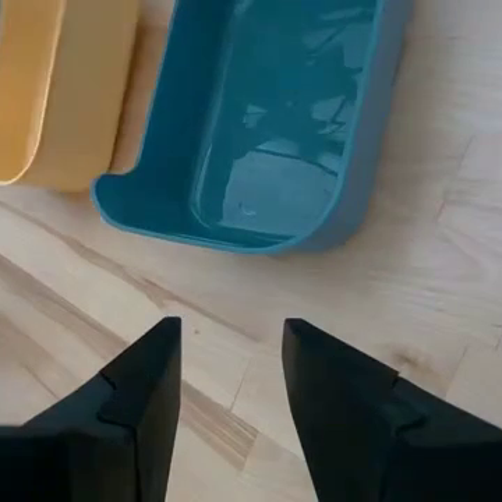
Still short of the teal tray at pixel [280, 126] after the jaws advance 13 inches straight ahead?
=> No.
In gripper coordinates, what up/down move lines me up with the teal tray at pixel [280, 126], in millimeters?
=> Up by 32 millimeters.
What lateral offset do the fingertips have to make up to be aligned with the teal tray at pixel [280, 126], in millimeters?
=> Right by 45 millimeters.
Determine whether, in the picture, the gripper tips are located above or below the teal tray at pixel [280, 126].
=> Below.
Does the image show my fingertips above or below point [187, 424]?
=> Above.
